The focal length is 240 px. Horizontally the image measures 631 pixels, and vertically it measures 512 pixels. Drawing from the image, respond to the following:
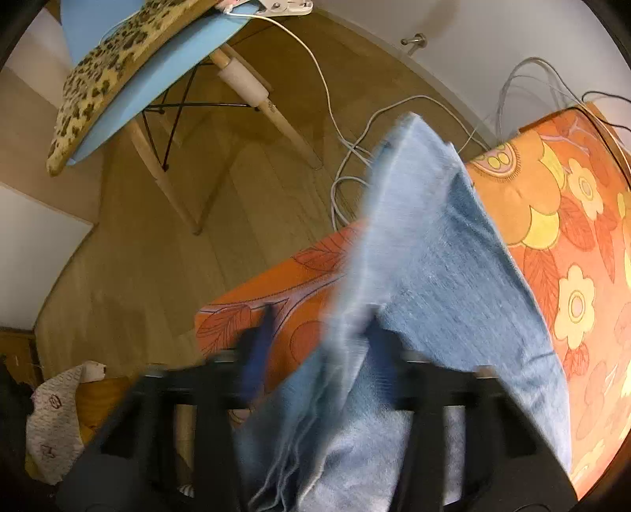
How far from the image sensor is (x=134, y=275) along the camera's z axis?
2.034 feet

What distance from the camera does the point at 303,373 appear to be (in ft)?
0.373

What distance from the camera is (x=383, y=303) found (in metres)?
0.120

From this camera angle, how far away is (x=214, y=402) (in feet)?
0.169

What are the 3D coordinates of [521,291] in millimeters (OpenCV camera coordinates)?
(116, 25, 101)

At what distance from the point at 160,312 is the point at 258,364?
67.3cm

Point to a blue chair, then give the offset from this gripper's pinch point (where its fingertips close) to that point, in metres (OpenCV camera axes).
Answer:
(158, 79), offset (-0.174, -0.221, 0.045)

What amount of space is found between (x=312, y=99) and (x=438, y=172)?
652mm

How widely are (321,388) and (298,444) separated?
37mm

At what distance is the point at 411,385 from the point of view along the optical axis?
0.200ft

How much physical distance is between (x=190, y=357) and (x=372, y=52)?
44.52 inches

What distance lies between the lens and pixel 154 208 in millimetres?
657

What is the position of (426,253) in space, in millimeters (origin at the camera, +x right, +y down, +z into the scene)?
(60, 3, 124)

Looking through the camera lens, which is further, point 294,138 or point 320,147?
point 320,147

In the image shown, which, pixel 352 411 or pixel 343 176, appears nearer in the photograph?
pixel 352 411

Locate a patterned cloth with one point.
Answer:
[55, 414]

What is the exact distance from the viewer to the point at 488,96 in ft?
1.307

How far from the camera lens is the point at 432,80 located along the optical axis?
21.65 inches

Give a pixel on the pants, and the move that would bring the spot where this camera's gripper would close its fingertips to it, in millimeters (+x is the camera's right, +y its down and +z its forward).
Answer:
[454, 256], offset (75, -32, -9)

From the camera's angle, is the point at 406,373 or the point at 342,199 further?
the point at 342,199
